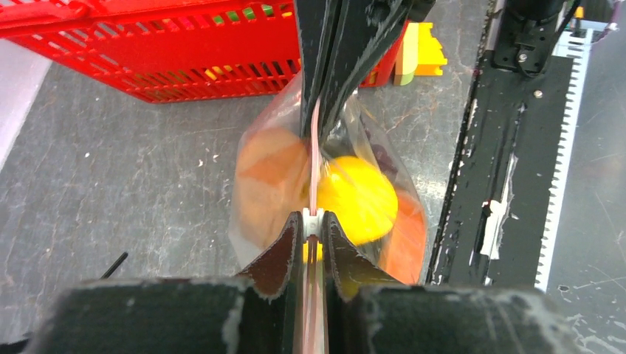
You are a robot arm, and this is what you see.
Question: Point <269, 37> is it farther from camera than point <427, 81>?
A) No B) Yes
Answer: A

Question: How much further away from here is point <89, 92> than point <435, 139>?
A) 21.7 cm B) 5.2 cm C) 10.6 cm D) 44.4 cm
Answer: C

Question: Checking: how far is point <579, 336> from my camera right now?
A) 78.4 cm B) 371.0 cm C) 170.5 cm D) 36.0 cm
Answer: D

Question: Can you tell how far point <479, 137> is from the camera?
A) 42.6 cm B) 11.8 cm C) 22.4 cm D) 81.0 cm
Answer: A

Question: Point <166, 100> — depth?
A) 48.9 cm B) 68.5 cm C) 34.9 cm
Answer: A

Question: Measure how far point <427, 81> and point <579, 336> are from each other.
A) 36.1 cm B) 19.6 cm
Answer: A

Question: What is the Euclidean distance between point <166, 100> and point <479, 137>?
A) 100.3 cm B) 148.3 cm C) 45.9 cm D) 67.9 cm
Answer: C

